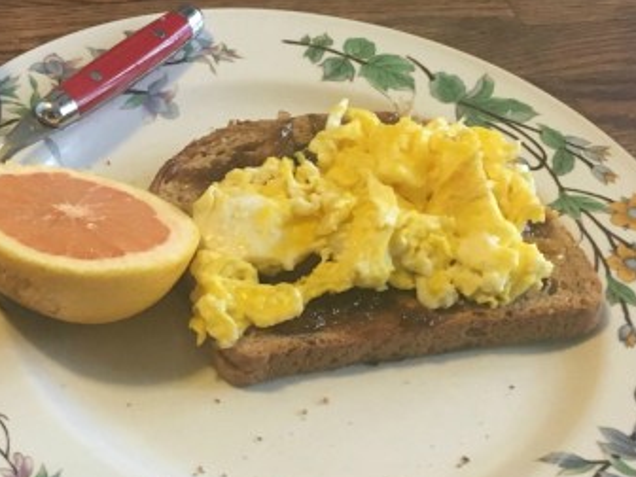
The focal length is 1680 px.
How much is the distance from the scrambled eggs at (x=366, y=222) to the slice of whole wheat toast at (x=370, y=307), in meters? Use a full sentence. The scrambled eggs at (x=366, y=222) and the slice of whole wheat toast at (x=370, y=307) sit about 0.026 m from each other.
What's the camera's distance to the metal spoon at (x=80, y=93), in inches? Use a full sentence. The distance between the lens and the metal spoon at (x=80, y=93) is 20.5 in.
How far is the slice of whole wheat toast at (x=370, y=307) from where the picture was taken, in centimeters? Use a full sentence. Relative to the camera, the slice of whole wheat toast at (x=370, y=307) sits at a depth of 47.7 cm.
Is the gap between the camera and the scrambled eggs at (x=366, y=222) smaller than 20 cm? Nope.
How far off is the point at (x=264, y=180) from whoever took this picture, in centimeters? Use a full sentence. From the viewpoint of this photo, the point at (x=264, y=180) is 48.6 cm away.
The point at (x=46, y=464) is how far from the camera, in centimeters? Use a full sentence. In camera coordinates, the point at (x=46, y=464) has a depth of 43.3 cm.
